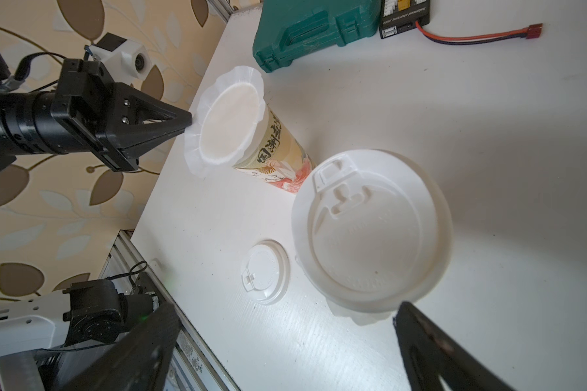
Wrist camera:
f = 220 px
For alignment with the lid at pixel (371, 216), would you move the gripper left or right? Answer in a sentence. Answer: To bring the tool in line with the lid at pixel (371, 216), nudge it right.
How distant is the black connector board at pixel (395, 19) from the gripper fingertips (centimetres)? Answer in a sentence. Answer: Measured from the fingertips, the black connector board is 42.0 cm away.
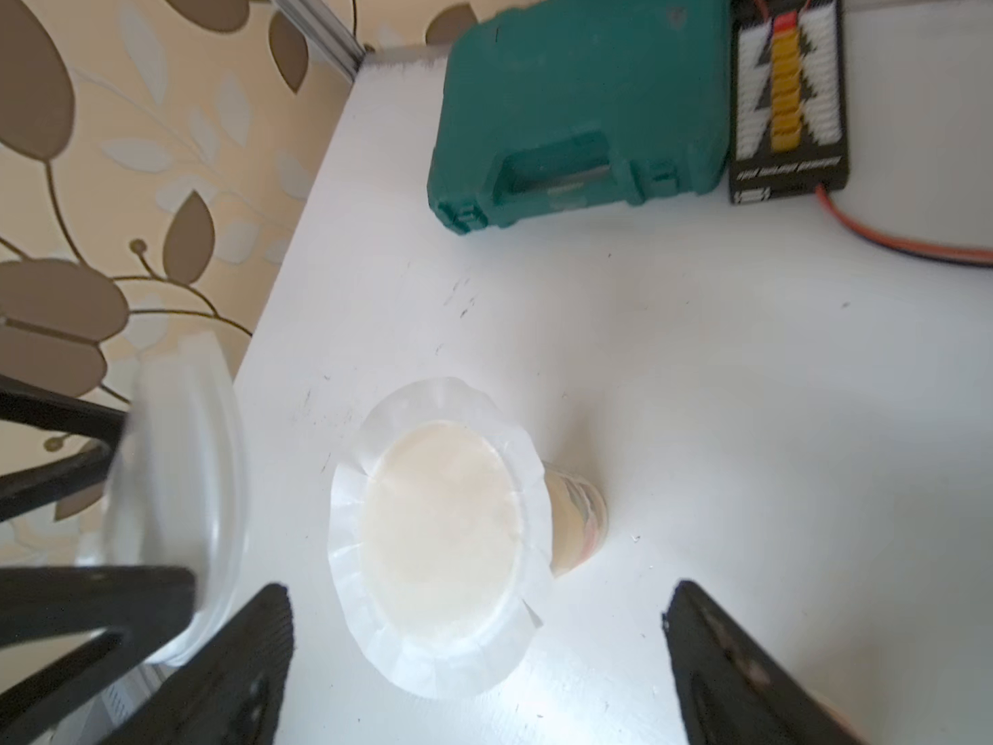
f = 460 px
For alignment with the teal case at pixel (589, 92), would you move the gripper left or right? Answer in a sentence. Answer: To bring the tool in line with the teal case, nudge it right.
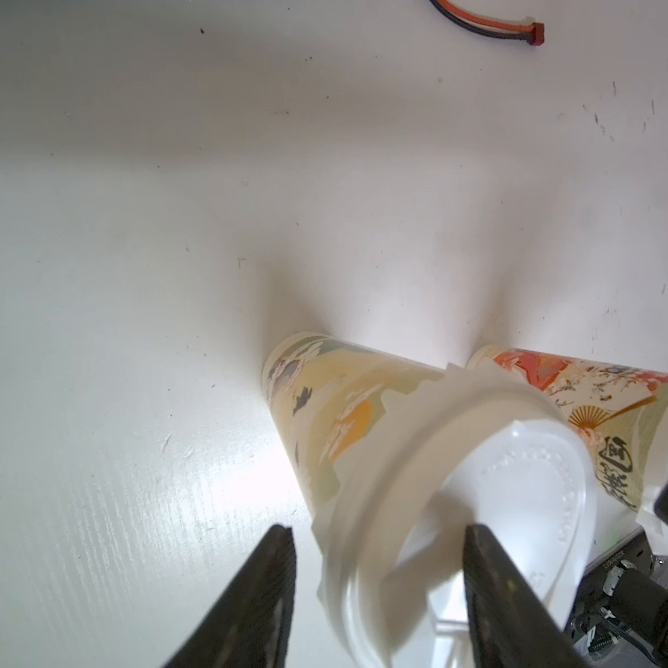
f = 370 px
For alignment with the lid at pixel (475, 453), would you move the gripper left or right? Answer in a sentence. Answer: To bring the tool in line with the lid at pixel (475, 453), nudge it right.
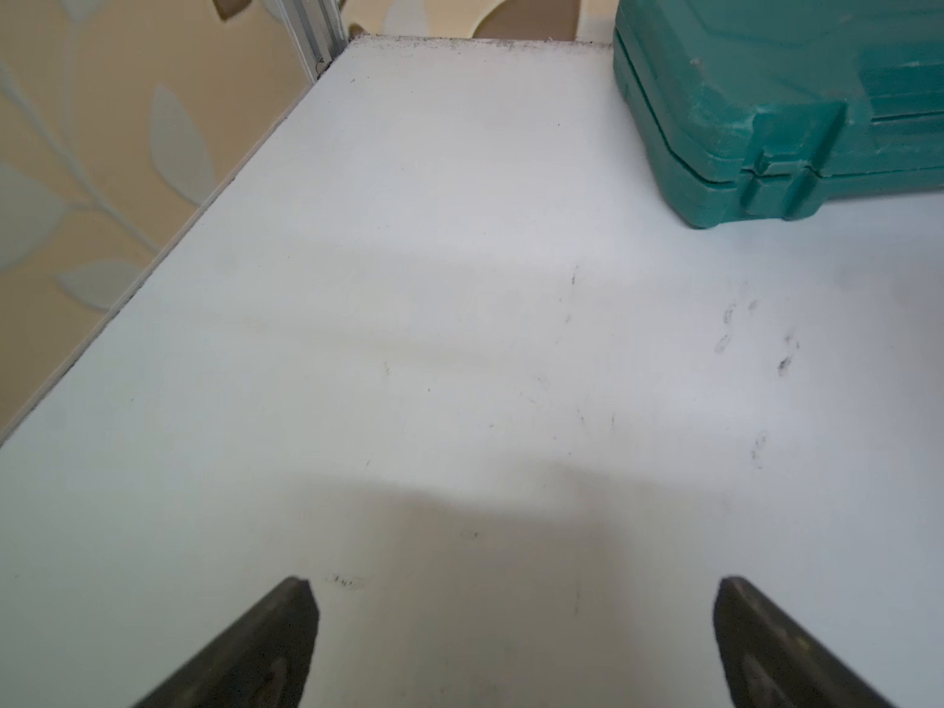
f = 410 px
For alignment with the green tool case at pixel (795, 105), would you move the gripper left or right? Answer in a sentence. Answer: To bring the tool in line with the green tool case, nudge it right.
